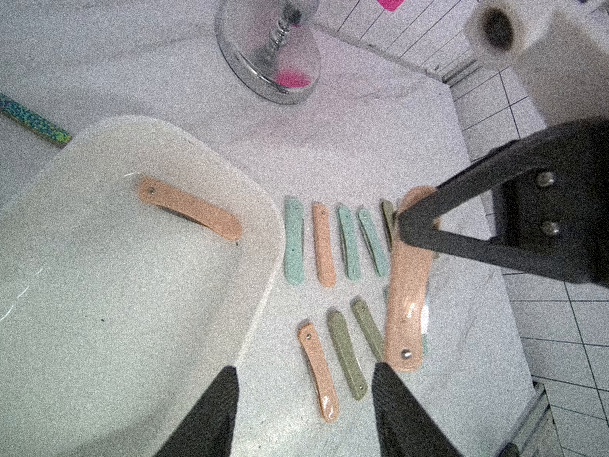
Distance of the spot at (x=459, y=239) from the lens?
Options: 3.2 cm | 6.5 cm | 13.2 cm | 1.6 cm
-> 13.2 cm
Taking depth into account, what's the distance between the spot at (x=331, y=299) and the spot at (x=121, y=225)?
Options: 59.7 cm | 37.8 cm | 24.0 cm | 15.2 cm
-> 24.0 cm
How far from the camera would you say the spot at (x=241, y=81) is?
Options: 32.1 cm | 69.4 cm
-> 32.1 cm
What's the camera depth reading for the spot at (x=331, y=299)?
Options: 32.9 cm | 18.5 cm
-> 32.9 cm
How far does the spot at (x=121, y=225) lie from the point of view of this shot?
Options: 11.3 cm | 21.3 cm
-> 21.3 cm
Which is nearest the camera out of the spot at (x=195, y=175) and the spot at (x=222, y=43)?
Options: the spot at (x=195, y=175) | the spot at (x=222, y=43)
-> the spot at (x=195, y=175)
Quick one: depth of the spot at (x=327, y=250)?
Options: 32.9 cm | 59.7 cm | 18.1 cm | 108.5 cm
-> 32.9 cm
